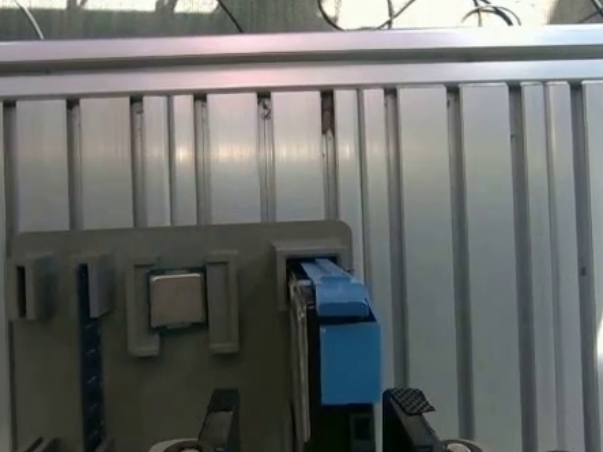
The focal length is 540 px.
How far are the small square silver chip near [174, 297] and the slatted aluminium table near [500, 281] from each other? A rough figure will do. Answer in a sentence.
The distance from the small square silver chip near [174, 297] to the slatted aluminium table near [500, 281] is 8 in.
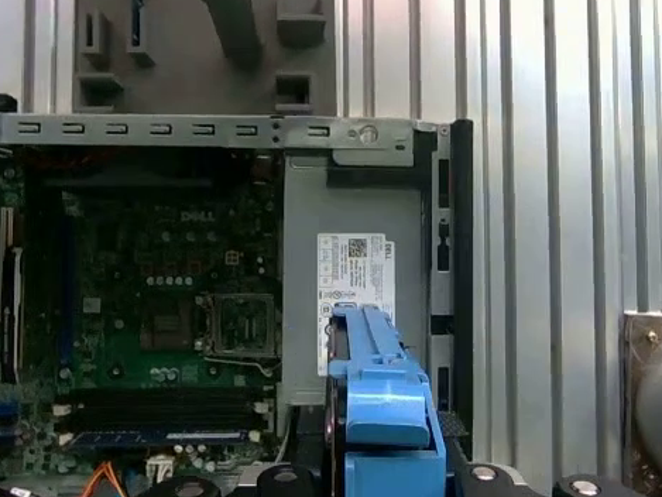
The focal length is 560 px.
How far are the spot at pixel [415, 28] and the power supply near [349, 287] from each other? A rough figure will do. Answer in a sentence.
The distance from the spot at pixel [415, 28] to the power supply near [349, 287] is 11 in.
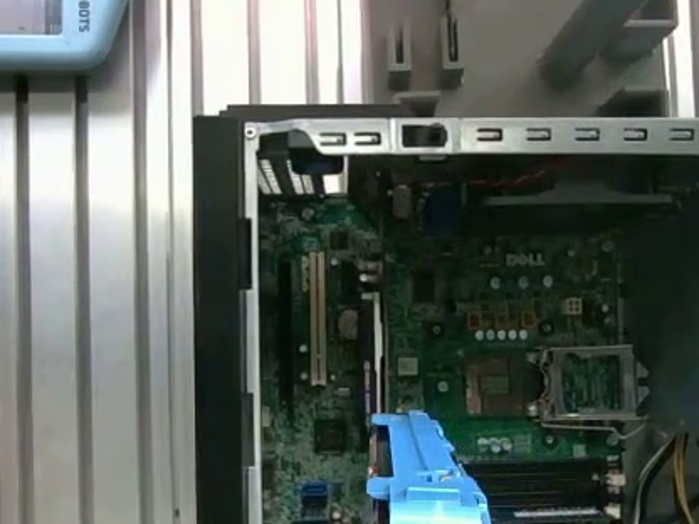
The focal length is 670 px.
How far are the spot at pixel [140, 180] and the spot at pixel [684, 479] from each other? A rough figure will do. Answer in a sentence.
The distance from the spot at pixel [140, 180] to the spot at pixel [684, 479] is 17 in.
